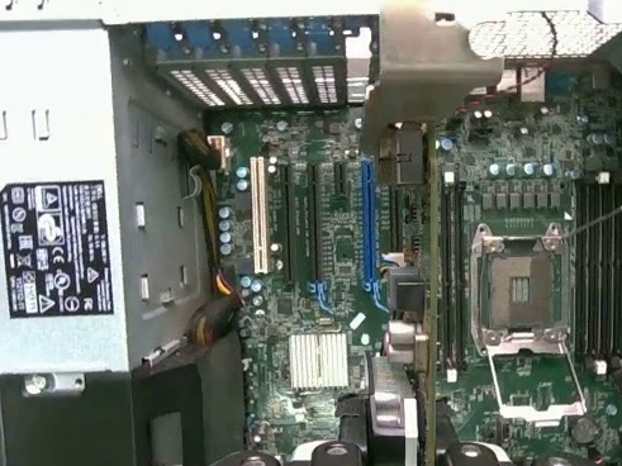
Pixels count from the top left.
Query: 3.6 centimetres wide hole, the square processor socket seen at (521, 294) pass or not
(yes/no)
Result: no
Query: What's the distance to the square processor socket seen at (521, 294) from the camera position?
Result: 38.7 centimetres
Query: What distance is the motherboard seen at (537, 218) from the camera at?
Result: 38.4 centimetres
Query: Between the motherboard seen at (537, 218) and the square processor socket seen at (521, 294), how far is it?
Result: 6.0 centimetres
